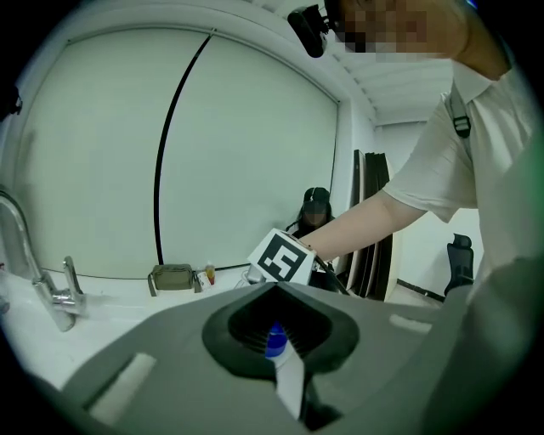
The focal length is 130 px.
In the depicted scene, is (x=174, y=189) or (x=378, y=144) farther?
(x=378, y=144)

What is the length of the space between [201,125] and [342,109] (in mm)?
1747

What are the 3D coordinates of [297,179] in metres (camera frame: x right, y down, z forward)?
(0.229, -0.355, 1.184)

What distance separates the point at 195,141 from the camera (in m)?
0.678

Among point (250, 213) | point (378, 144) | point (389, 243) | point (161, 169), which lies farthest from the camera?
point (378, 144)

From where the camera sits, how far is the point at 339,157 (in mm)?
1399

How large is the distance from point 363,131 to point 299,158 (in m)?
1.266

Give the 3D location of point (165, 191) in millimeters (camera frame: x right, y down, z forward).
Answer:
(-664, -154, 639)

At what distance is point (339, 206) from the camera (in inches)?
55.90

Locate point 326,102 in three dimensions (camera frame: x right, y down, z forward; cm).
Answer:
(67.1, -145.6, 123.3)

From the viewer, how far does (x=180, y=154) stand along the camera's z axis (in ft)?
2.122

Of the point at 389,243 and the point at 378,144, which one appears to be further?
the point at 378,144

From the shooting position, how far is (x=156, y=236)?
641 millimetres

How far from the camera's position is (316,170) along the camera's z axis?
4.274 feet

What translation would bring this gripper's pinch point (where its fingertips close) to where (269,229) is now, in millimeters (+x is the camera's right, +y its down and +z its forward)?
(-50, 62, 1002)

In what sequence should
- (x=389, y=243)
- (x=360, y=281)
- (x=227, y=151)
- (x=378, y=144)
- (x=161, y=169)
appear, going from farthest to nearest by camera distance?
(x=378, y=144) > (x=360, y=281) > (x=389, y=243) > (x=227, y=151) > (x=161, y=169)

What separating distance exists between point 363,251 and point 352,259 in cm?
18.7

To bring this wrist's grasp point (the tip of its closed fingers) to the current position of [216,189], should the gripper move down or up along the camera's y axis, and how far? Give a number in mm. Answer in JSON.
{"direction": "up", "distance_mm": 241}

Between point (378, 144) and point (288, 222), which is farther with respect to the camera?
point (378, 144)

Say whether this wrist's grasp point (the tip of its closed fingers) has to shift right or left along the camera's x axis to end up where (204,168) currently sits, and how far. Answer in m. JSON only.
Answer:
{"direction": "left", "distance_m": 0.459}

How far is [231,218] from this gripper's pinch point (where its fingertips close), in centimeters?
86.1

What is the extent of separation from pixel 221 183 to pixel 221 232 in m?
0.350

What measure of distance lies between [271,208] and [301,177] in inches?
17.50

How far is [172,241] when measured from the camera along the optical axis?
70.2 centimetres

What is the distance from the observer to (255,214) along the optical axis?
1.009 metres

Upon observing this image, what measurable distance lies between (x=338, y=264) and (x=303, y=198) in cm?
93.9

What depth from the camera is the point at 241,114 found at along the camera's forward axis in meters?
0.790
